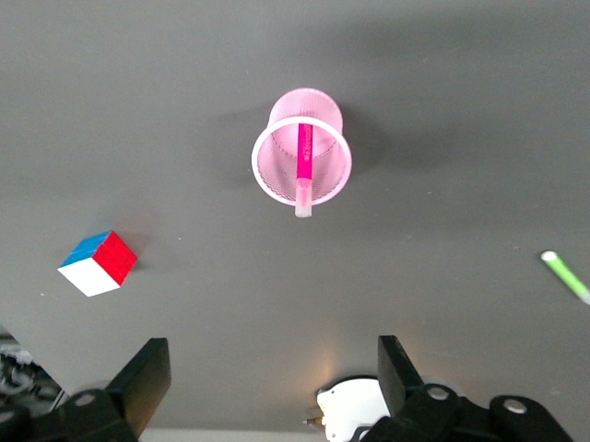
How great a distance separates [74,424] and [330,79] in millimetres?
358

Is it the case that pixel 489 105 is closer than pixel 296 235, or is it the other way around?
pixel 489 105

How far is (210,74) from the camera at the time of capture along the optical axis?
37.6 cm

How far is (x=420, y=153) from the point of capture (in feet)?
1.361

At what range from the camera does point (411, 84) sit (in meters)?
0.370

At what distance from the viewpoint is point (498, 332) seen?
0.596 metres

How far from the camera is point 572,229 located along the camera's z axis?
466 mm

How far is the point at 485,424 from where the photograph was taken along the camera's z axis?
98 millimetres

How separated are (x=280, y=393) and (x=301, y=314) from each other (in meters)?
0.267

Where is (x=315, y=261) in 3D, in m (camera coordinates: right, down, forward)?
(0.026, 0.053, 0.525)

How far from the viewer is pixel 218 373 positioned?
0.723 metres

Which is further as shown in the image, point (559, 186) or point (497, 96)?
point (559, 186)

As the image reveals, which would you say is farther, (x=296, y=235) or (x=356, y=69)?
(x=296, y=235)

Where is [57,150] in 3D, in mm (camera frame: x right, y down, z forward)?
(-298, -93, 439)

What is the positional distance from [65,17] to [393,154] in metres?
0.369

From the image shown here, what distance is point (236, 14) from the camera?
34.1cm

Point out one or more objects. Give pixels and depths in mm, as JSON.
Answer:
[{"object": "pink marker", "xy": [303, 169], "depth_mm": 345}]

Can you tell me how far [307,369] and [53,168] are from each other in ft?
1.782
